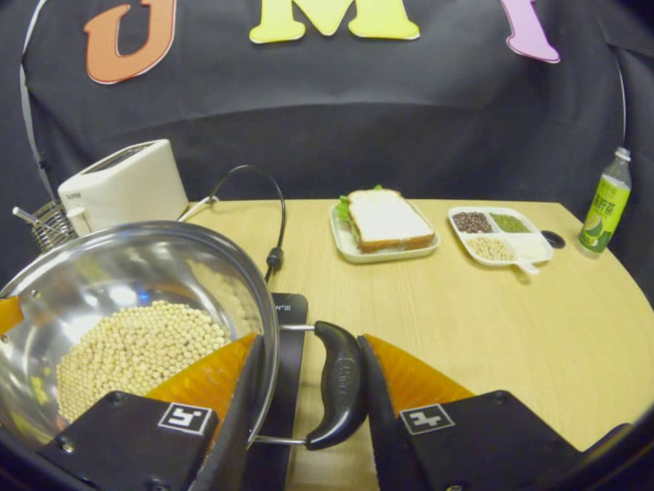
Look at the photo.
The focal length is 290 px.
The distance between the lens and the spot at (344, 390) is 9.9 cm.
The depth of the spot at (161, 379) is 15.6 cm.
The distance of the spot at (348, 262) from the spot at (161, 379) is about 26.9 cm.
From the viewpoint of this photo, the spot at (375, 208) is 41.0 cm away.
